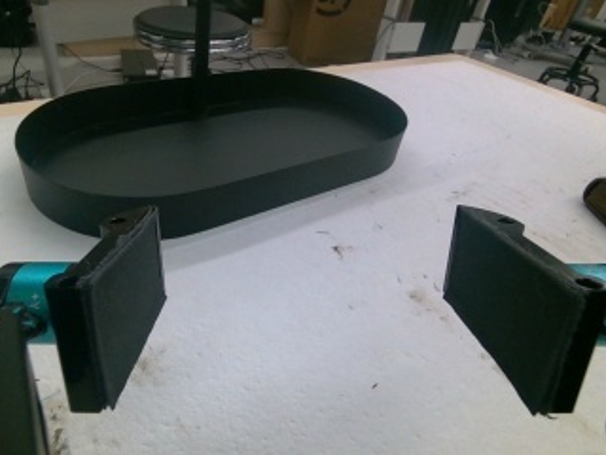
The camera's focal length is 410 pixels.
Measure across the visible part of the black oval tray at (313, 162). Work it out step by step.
Actual size ≈ 28.2 cm
Opposite edges: (22, 174), (403, 133)
Apparent size = sqrt((403 - 22)^2 + (174 - 133)^2) = 383 px
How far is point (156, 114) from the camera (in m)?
0.345
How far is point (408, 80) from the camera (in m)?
0.520
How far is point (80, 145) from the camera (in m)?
0.300
